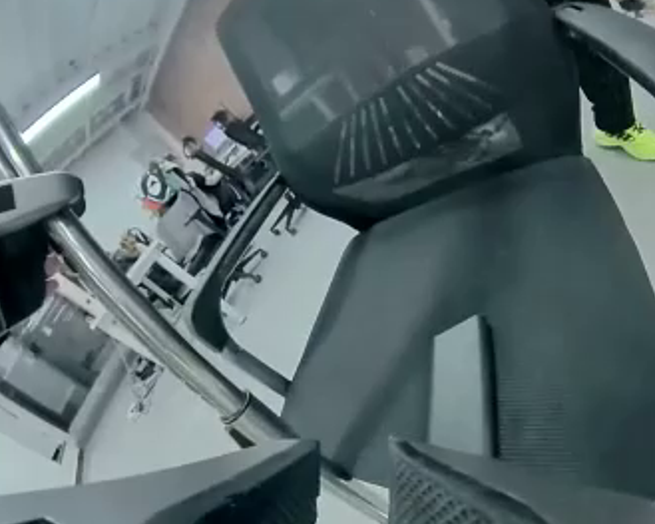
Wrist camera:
Can you tell if the surface at (425, 258) is more than 70 centimeters away from the camera? Return a boolean.
false
I'd like the distance from the camera to the surface at (196, 407). Measure in centimetres. Number only.
189.8
Next: the surface at (470, 106) or the surface at (512, 379), which is closer to the camera?
surface at (512, 379)
